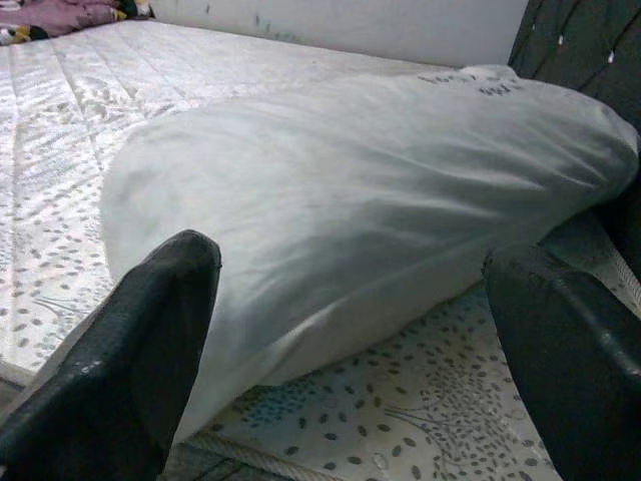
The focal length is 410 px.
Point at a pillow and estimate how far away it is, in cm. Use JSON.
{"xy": [355, 199], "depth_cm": 26.7}
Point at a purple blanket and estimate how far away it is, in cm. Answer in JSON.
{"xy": [27, 20], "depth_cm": 113.2}
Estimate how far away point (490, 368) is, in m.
0.338
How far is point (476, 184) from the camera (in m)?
0.327
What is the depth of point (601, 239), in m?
0.510
